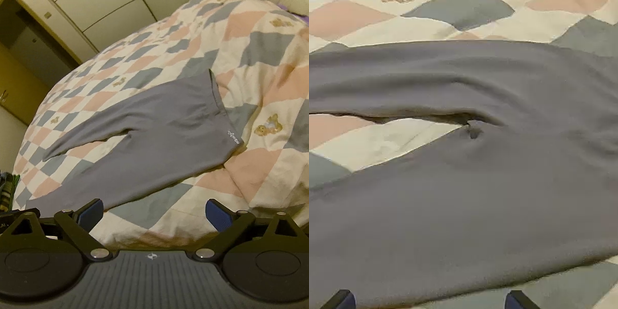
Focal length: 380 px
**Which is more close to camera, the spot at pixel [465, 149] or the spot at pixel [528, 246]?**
The spot at pixel [528, 246].

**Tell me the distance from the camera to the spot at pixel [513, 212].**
42.1 cm.

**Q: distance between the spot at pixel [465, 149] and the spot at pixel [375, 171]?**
11.3 cm.

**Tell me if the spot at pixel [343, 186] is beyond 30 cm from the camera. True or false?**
True.

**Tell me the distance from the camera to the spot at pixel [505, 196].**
43.3 cm.

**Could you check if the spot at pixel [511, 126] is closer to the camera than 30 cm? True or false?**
False.

